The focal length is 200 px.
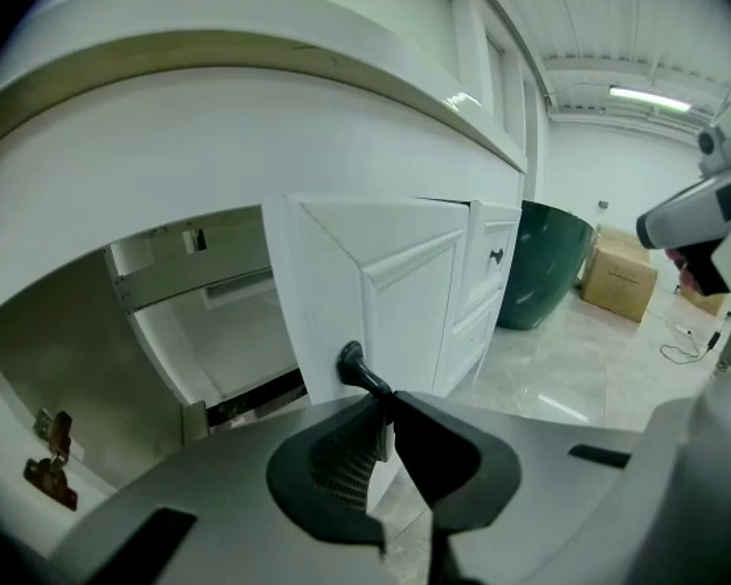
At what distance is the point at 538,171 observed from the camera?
1.92m

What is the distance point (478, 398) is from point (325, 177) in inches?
33.05

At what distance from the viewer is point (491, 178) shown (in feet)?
0.92

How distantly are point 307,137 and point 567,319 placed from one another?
1.66 m

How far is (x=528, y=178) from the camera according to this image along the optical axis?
78.60 inches

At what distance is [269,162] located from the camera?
0.10 metres

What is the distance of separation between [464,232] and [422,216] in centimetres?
12.0

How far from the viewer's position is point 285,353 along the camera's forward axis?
26.81 inches

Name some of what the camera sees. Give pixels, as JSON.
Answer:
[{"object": "cardboard box", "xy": [622, 269]}, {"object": "white cabinet door", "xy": [394, 274]}]

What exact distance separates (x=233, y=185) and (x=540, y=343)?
130.0cm

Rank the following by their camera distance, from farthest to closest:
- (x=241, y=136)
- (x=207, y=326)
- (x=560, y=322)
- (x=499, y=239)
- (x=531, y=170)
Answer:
(x=531, y=170)
(x=560, y=322)
(x=207, y=326)
(x=499, y=239)
(x=241, y=136)

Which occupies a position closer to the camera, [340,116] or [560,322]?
[340,116]

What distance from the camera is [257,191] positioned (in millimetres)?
105

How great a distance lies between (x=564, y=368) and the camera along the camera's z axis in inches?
25.61

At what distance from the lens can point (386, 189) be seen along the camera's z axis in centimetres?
16.1

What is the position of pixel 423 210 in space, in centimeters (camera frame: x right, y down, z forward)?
(5.6, -8.2, 18.3)

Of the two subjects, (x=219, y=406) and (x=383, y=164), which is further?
(x=219, y=406)

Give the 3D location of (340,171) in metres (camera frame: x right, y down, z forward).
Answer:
(-0.020, -0.091, 0.139)
